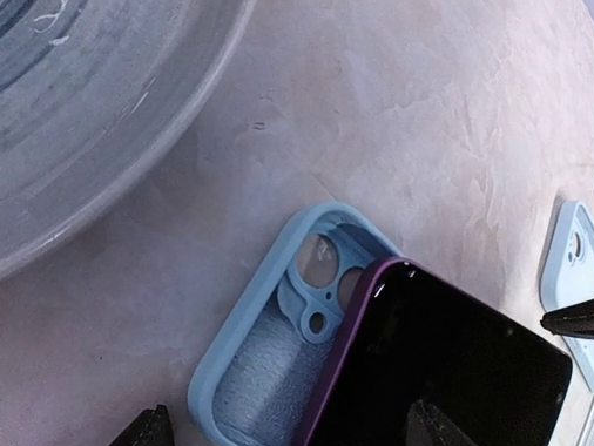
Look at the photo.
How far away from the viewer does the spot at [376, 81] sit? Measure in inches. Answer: 5.8 inches
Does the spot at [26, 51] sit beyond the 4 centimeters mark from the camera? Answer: yes
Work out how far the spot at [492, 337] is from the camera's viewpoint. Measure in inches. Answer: 5.5 inches
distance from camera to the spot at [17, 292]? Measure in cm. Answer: 8.1 centimeters
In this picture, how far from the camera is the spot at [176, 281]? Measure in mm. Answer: 102 millimeters
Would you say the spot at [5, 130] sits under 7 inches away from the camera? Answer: yes
